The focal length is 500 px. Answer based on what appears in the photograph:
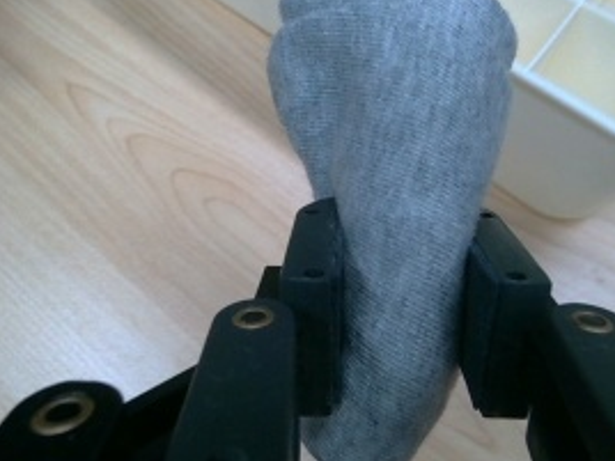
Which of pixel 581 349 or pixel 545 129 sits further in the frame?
pixel 545 129

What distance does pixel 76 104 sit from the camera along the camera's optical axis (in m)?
0.249

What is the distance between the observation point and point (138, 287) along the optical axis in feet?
0.702

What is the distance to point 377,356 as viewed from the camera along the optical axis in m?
0.085

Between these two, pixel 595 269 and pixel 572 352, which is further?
pixel 595 269

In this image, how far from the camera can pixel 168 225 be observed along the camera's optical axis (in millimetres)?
222

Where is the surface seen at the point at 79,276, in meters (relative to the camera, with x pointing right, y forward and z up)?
(-0.095, 0.219, -0.019)

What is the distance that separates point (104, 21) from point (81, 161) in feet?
0.266

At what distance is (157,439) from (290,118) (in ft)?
0.195

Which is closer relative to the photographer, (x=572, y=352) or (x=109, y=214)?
(x=572, y=352)

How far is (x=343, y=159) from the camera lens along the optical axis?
0.298 ft

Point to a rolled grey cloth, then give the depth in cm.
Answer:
[395, 145], 8.3 cm

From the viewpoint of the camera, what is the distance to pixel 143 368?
0.203 m

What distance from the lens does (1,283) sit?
222mm

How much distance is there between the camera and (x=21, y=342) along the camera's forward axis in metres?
0.212

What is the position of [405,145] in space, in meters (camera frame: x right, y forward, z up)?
(0.016, 0.082, 0.014)

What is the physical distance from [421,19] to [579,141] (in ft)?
0.305

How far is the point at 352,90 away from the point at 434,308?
0.040 meters
